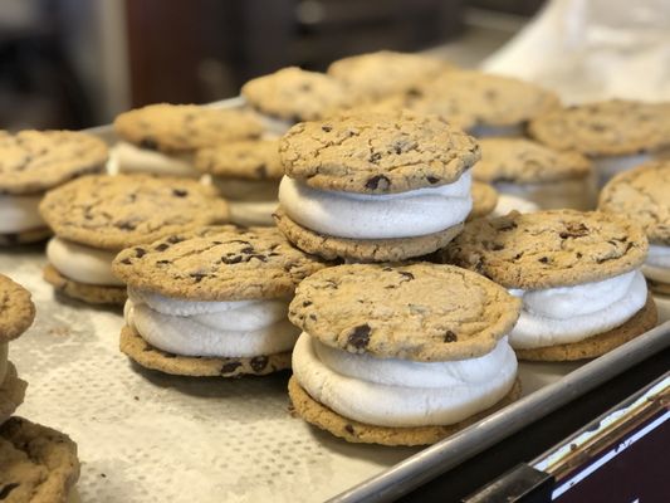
Operator: Tell me the distance from the viewpoint to the chocolate chip cookie sandwich @ 400,351. [centimetres] Roughly is fine.
Robot: 60 centimeters, roughly.
Operator: Depth to the marshmallow cream filling @ 401,384, please. [centimetres] Roughly is fine.
Robot: About 61 centimeters from the camera.
Operator: Please report the distance between the lens and pixel 630,380. [centimetres] Roughly is fine.
Robot: Somewhere near 67 centimeters.
